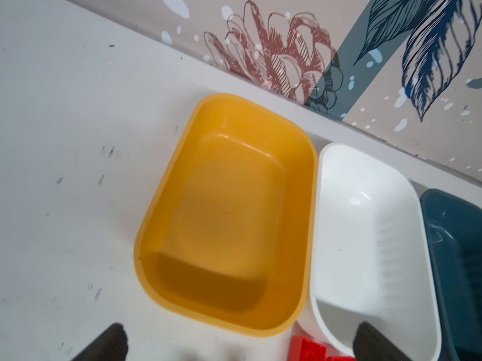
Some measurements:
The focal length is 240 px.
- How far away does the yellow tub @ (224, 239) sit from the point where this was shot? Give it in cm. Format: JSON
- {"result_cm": 28.7}
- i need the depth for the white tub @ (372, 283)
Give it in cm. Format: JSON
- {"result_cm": 32.9}
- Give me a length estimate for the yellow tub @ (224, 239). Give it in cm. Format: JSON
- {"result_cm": 24.4}
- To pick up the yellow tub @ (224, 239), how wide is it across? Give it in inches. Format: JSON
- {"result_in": 6.4}
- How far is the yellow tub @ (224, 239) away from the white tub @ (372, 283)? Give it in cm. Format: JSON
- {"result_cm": 21.6}
